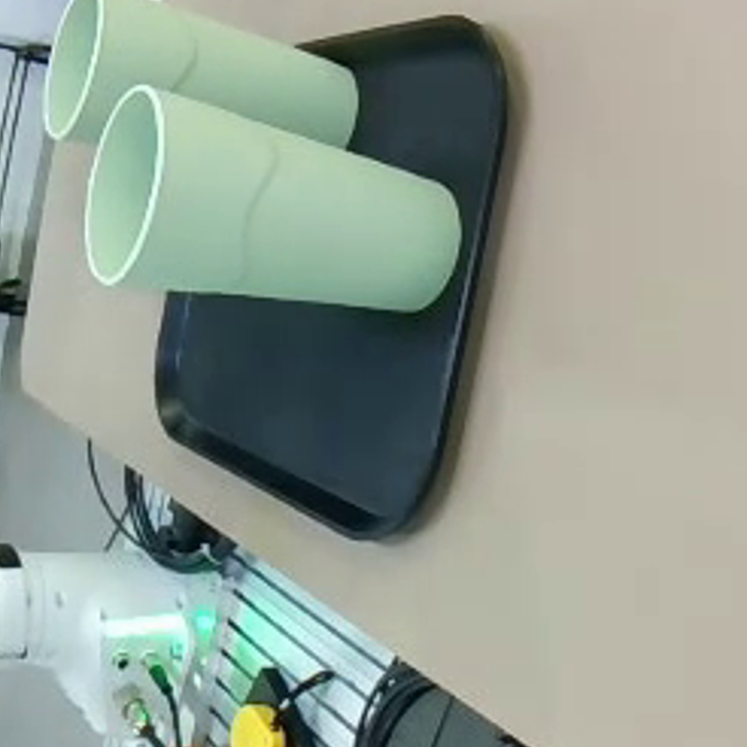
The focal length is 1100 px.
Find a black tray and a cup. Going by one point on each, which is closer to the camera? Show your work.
Black tray: pixel (326, 402), depth ≈ 60.5 cm
Cup: pixel (211, 198), depth ≈ 43.2 cm
Comparison: 43.2 < 60.5
Closer: cup
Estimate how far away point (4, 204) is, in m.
4.196
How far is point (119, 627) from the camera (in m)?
1.012
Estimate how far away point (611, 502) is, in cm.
42.0
